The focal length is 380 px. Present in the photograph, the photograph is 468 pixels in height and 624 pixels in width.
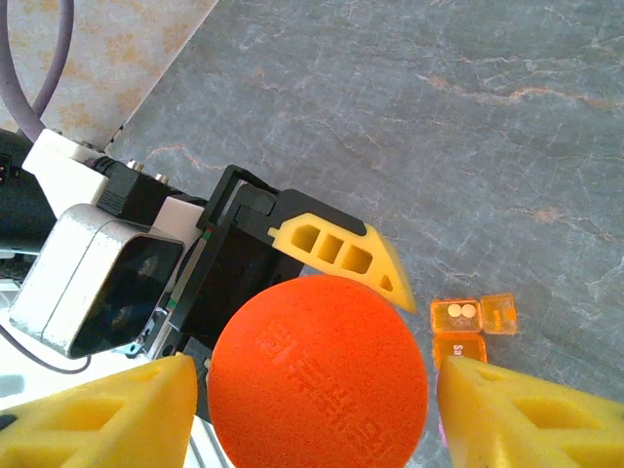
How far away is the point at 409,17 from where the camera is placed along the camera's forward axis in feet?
1.339

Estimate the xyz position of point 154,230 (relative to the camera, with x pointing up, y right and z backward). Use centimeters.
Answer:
(0.0, -5.6, -13.1)

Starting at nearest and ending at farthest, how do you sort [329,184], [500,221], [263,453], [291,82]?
[263,453] → [500,221] → [329,184] → [291,82]

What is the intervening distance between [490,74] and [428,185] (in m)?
0.118

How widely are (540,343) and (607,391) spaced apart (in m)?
0.050

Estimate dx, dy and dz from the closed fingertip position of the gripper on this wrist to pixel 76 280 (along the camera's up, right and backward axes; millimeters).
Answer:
(21, -69, -15)

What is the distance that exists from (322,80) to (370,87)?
6.6 cm

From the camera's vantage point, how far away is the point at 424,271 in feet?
1.149

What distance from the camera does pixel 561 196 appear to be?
0.308m

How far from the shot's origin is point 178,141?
556mm

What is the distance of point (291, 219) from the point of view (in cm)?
15.7

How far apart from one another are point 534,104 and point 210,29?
46.9 centimetres

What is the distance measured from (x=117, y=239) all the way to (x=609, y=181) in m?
0.344

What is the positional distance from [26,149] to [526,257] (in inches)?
13.36

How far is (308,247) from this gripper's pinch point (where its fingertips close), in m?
0.074

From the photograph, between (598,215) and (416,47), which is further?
(416,47)

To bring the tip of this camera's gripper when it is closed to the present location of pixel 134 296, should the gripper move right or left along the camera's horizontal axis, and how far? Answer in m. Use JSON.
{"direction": "left", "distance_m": 0.060}

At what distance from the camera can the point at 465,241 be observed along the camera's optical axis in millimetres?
338

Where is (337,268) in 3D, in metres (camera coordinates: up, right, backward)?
(-0.015, 0.009, -0.153)

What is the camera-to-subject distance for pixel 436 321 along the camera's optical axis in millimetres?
321

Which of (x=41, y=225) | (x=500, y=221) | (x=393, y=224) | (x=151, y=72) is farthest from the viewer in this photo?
(x=151, y=72)

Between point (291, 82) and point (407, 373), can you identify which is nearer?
point (407, 373)

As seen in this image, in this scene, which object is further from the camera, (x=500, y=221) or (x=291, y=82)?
(x=291, y=82)

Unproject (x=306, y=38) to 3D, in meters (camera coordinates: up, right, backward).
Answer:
(0.241, -0.012, -0.474)

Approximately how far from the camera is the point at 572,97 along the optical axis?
31.8cm

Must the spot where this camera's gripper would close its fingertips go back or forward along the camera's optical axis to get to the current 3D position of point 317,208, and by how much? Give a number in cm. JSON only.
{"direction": "forward", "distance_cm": 6.3}

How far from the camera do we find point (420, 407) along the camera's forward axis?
0.265ft
